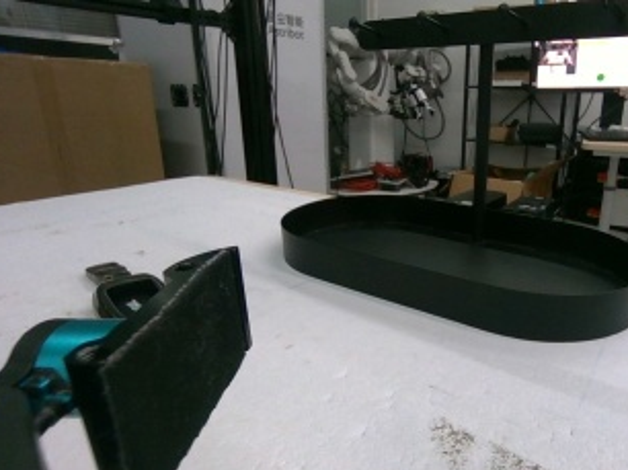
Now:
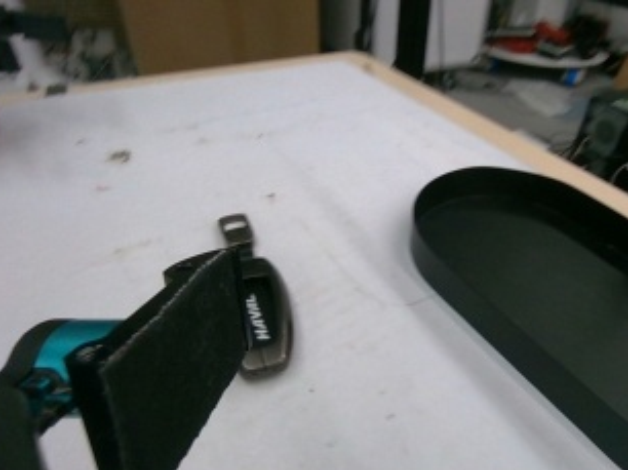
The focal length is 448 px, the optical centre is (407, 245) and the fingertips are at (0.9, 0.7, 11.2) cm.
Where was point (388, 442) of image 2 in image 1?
[290, 360]
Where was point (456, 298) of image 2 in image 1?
[332, 269]
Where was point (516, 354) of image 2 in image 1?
[390, 287]
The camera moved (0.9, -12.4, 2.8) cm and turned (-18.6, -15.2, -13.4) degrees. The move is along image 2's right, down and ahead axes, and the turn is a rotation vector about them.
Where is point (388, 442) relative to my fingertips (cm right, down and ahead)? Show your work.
Match in image 1: (290, 360)
Lens distortion: small
With the camera's turn undone = (290, 360) rotated by (18.6, 15.2, 13.4) degrees = (407, 196)
Disparity in y = 196 − 442 = -246 px
Pixels from centre = 196 − 245 = -49 px
Depth = (focal length × move down − pixels from centre × move ahead) ÷ disparity = (448 × (-12.4) − (-49) × 2.8) ÷ (-246) = (-5555.2 − (-137.2)) ÷ (-246) = -5418 ÷ (-246) = 22.0 cm
Right of the camera = (x − centre x) × depth ÷ focal length = (388 − 407) × 22.0 ÷ 448 = -0.9 cm
Down from the camera = (y − centre y) × depth ÷ focal length = (442 − 245) × 22.0 ÷ 448 = 9.7 cm
From the fingertips = (right, down, depth) − fingertips = (-0.9, 9.7, 22.0) − (0.9, 0.7, 11.2) = (-1.8, 9.0, 10.8) cm
Between the fingers? no
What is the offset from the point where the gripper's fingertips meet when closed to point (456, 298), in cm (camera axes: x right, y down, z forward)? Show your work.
Match in image 1: (332, 269)
Lens distortion: small
With the camera's turn undone = (332, 269) rotated by (18.6, 15.2, 13.4) degrees = (465, 117)
Disparity in y = 117 − 298 = -181 px
Pixels from centre = 117 − 245 = -128 px
Depth = (focal length × move down − pixels from centre × move ahead) ÷ disparity = (448 × (-12.4) − (-128) × 2.8) ÷ (-181) = (-5555.2 − (-358.4)) ÷ (-181) = -5196.8 ÷ (-181) = 28.7 cm
Right of the camera = (x − centre x) × depth ÷ focal length = (456 − 407) × 28.7 ÷ 448 = 3.1 cm
Down from the camera = (y − centre y) × depth ÷ focal length = (298 − 245) × 28.7 ÷ 448 = 3.4 cm
From the fingertips = (right, down, depth) − fingertips = (3.1, 3.4, 28.7) − (0.9, 0.7, 11.2) = (2.2, 2.7, 17.5) cm
Between the fingers? no
